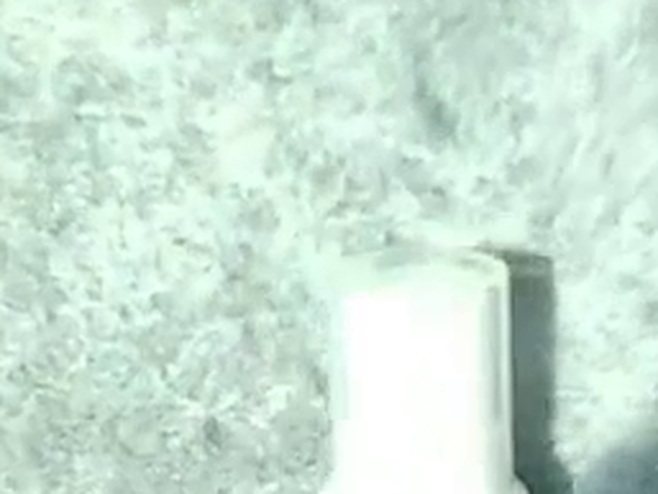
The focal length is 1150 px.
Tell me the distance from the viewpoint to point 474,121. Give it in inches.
The camera is 4.4 in from point 474,121.
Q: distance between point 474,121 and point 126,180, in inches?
Around 1.4 in.
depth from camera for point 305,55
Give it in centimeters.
It's about 11.3 cm away.
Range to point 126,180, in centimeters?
The depth is 11.9 cm.
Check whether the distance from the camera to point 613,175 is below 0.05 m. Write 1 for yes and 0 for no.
0
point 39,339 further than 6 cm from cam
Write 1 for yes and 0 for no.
1
